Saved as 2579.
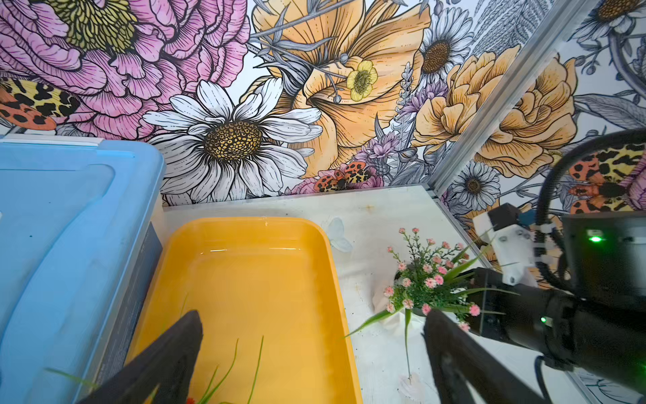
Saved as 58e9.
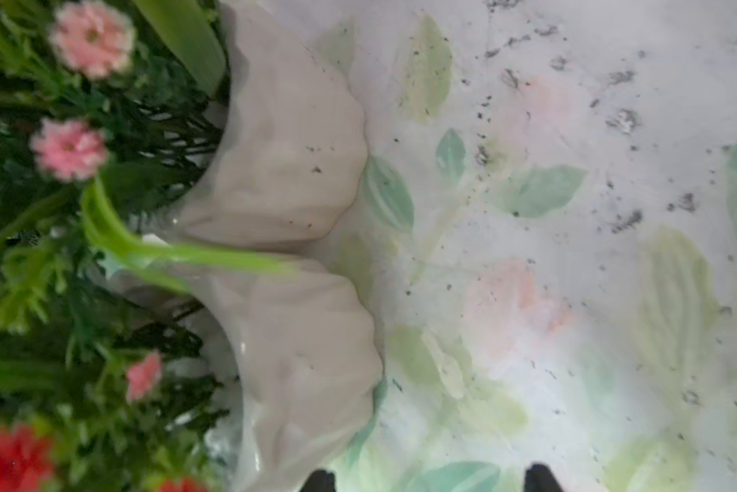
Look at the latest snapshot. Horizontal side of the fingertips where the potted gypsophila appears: left
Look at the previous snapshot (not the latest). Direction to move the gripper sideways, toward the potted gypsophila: right.
